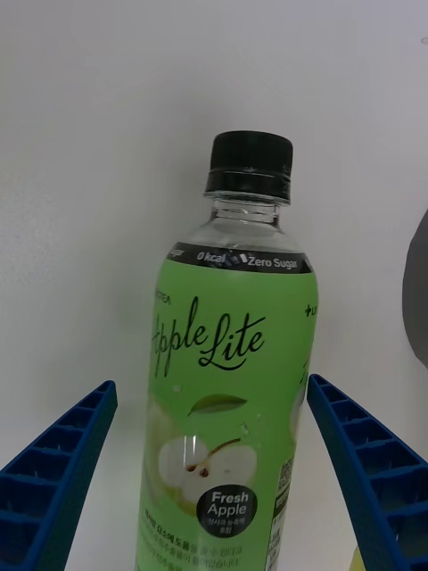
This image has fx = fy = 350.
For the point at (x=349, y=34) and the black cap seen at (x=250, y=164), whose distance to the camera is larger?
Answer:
the point at (x=349, y=34)
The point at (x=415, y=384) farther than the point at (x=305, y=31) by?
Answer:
~77 mm
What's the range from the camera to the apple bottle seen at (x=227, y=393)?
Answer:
~114 mm
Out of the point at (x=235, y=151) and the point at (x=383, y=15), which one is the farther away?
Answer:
the point at (x=383, y=15)
